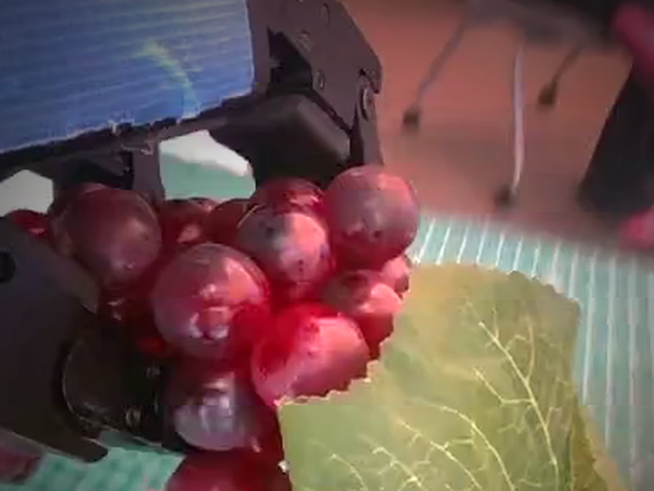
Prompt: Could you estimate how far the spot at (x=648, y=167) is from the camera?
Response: about 1.60 meters

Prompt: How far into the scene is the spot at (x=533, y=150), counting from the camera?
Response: about 1.84 meters

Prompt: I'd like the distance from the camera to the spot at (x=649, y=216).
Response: about 1.65 meters

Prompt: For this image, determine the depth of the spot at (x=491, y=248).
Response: about 0.39 meters

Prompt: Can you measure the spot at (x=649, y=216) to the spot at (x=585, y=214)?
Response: about 0.16 meters

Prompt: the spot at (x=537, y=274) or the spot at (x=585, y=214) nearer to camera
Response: the spot at (x=537, y=274)

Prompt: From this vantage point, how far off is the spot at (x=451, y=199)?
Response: about 1.61 meters

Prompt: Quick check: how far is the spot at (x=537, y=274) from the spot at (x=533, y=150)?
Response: about 1.55 meters

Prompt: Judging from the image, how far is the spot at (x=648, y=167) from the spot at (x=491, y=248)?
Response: about 1.38 meters

